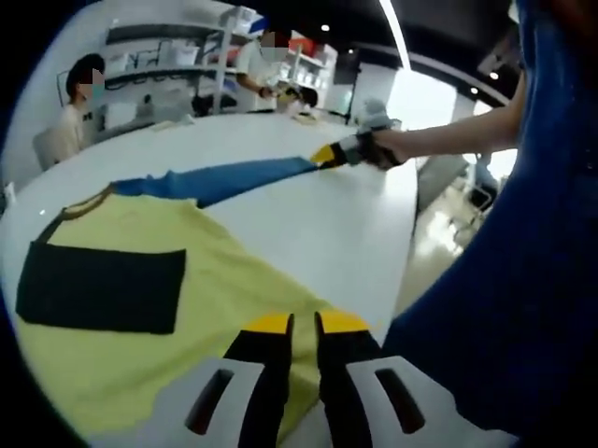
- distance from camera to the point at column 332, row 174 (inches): 18
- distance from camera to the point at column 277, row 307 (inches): 6
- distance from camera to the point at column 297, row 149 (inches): 23
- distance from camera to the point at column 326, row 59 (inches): 135
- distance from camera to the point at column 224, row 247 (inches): 8
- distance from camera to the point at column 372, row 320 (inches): 6
